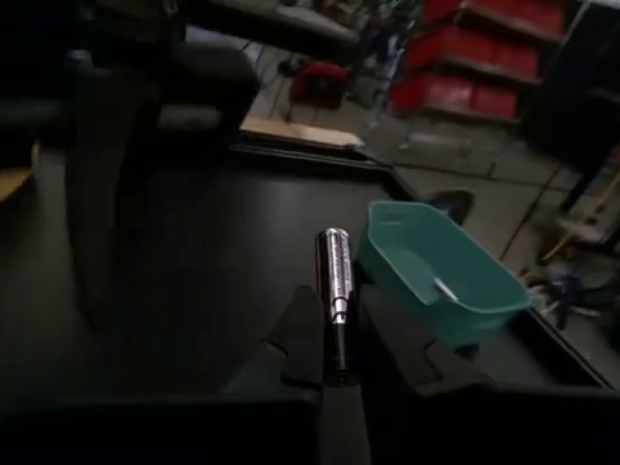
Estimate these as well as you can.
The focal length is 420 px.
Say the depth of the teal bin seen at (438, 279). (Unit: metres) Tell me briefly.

Its depth is about 0.44 m.

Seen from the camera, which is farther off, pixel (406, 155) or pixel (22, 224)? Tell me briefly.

Pixel (406, 155) is farther.

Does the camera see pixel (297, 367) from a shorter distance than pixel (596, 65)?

Yep.

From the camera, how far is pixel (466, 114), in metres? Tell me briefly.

3.63 m.

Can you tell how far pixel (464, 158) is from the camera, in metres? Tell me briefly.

Pixel (464, 158) sits about 3.73 m away.

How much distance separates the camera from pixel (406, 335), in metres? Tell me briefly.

About 0.08 m from the camera.

